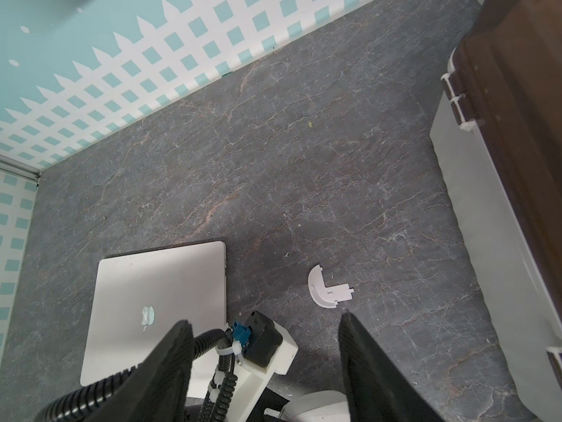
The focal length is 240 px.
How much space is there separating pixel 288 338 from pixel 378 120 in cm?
33.2

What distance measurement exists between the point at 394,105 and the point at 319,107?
0.122 m

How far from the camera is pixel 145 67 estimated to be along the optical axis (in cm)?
51.5

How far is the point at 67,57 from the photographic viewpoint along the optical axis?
0.458 m

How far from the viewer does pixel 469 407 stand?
274 mm

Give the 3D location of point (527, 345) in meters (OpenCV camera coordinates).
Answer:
(0.202, 0.104, 0.216)

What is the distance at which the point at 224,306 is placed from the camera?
1.238ft

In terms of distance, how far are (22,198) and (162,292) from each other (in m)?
0.670

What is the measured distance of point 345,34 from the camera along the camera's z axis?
45.9 cm

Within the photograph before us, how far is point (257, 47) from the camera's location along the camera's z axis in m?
0.537

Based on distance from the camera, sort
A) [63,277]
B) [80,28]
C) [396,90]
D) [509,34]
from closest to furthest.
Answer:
[509,34], [396,90], [80,28], [63,277]

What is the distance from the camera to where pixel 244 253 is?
39.7cm

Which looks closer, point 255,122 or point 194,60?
point 255,122

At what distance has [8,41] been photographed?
408 millimetres

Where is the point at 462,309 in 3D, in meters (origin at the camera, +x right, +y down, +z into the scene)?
(0.210, 0.107, 0.297)

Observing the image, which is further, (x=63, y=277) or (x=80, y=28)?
(x=63, y=277)

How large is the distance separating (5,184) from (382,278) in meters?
1.027

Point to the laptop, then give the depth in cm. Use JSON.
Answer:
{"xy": [156, 292], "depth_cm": 41.9}
